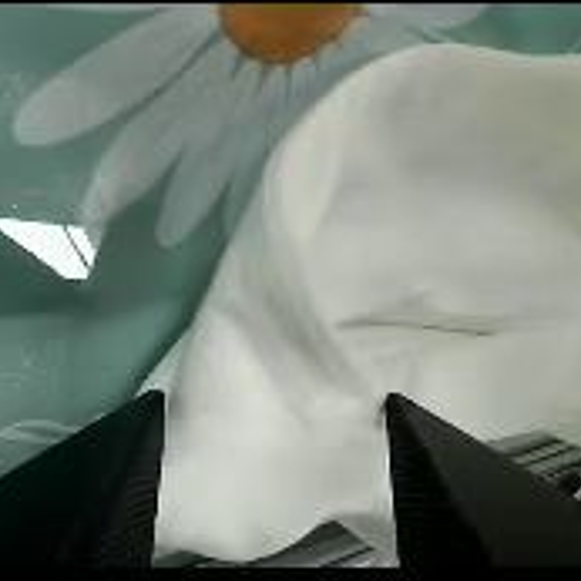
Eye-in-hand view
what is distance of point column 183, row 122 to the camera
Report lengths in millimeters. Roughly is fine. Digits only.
155
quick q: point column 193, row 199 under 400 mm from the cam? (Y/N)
Y
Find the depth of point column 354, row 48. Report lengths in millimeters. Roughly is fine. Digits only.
173
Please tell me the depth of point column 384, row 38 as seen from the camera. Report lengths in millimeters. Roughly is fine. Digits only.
177
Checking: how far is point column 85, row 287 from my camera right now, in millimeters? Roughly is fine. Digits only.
166
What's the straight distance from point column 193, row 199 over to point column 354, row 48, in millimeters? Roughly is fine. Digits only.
47
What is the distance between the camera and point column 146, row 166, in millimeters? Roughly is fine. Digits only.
156
